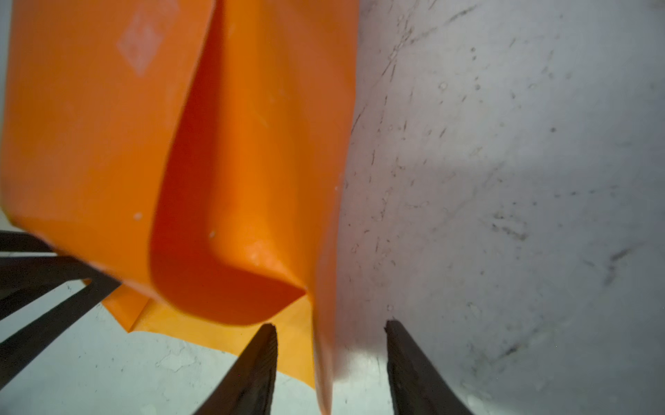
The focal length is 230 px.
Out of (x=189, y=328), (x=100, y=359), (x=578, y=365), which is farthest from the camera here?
(x=100, y=359)

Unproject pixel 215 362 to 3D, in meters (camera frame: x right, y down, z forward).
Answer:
(-0.072, 0.097, 0.150)

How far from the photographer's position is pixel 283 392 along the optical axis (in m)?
0.132

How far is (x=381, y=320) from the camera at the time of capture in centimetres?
11.5

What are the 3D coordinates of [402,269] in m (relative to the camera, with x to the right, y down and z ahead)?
(0.036, 0.031, 0.113)

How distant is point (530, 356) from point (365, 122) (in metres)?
0.119

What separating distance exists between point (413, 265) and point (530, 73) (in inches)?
3.65

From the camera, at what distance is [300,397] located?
0.421ft

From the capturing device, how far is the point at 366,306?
0.118 metres

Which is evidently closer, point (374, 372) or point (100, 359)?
point (374, 372)

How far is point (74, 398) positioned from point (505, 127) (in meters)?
0.367

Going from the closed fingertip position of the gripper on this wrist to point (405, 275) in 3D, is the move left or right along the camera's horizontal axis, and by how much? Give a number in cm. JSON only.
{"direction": "right", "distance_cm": 3.8}

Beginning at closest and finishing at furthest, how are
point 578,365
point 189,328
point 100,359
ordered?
point 578,365
point 189,328
point 100,359

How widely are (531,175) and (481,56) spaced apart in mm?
54

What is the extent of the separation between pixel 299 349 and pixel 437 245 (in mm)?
89

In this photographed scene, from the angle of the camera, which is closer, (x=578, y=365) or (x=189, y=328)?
(x=578, y=365)

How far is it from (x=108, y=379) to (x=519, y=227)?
0.981 ft

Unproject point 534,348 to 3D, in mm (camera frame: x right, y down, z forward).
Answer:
(83, 56, 94)

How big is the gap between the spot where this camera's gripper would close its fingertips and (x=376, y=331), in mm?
35

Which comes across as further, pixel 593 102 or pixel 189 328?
pixel 189 328

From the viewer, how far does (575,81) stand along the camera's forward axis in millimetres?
94

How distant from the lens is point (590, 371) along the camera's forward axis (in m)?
0.088

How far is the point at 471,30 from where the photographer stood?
0.108 metres

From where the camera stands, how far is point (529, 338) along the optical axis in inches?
3.74

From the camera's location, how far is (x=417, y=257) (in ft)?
0.364

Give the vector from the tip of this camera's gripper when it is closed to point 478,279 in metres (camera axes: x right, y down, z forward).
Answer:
(0.067, -0.018, 0.008)

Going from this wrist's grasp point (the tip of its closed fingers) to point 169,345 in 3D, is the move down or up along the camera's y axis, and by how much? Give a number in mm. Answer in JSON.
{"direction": "down", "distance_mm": 45}
